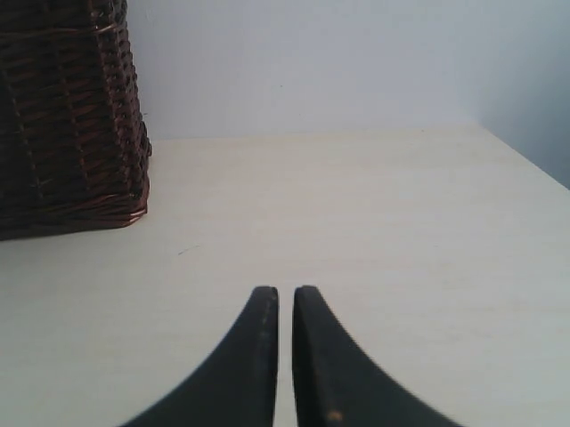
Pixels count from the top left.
- Relative to the camera, is pixel (465, 284) farther off than pixel (166, 238)?
[A] No
[B] Yes
- A
- What is the depth value of pixel (262, 154)?
[A] 338 millimetres
[B] 92 millimetres
[C] 176 millimetres
[D] 647 millimetres
- D
- How far is pixel (58, 290) from pixel (311, 249)?
[A] 236 millimetres
[B] 117 millimetres
- A
- How long would a straight line from pixel (465, 284) to pixel (262, 154) be?
[A] 613 millimetres
[B] 346 millimetres
[C] 110 millimetres
[D] 195 millimetres
- B
- Camera distance of pixel (311, 249)?
[A] 58 millimetres
[B] 225 millimetres
[C] 444 millimetres
[D] 114 millimetres
- C
- What's the depth to pixel (373, 310)?
[A] 237 millimetres
[B] 371 millimetres
- B
- From this vantage point, how far off is pixel (58, 290)?
[A] 395 millimetres
[B] 219 millimetres
[C] 713 millimetres
[D] 121 millimetres
- A
